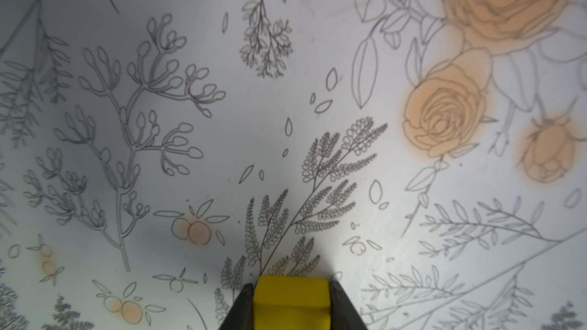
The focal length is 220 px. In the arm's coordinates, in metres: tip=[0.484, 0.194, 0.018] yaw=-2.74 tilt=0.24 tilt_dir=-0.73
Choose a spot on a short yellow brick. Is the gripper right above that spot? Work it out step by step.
Short yellow brick: at (290, 300)
Where the gripper would land: (290, 295)
Error right in the picture ~ 0.001 m
Error up in the picture ~ 0.007 m (measured in the arm's xy plane; from this camera angle, the point appears below the landing spot)
Picture right, in the arm's axes = (cos(yaw), sin(yaw)) = (cos(-2.74), sin(-2.74)) = (-0.920, -0.391)
Picture up, in the arm's axes = (-sin(yaw), cos(yaw)) = (0.391, -0.920)
Move = error right * picture right + error up * picture up = 0.001 * (-0.920, -0.391) + 0.007 * (0.391, -0.920) = (0.002, -0.007) m
Goal = tip + move = (0.484, 0.194) + (0.002, -0.007) = (0.486, 0.187) m
Distance to move = sqrt(0.002**2 + (-0.007)**2) = 0.007 m
Lined up (within 0.02 m)? 0.007 < 0.02, so yes
